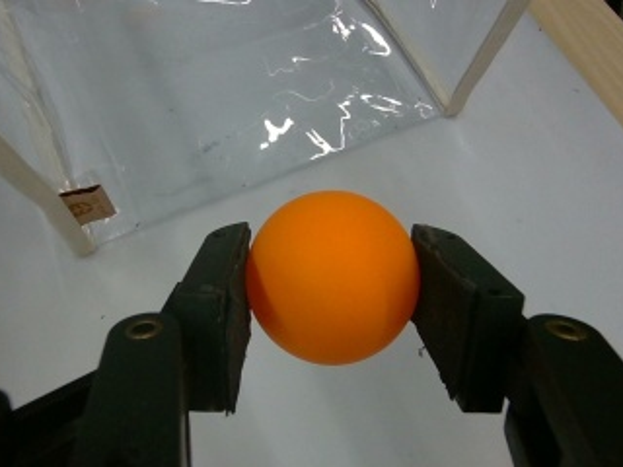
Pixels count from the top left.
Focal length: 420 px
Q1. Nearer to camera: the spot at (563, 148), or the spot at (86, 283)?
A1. spot at (86, 283)

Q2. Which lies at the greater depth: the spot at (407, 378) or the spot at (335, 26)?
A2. spot at (335, 26)

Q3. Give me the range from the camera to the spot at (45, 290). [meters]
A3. 0.217

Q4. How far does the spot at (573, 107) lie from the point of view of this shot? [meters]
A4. 0.296

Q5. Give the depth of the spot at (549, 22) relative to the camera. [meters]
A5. 0.349

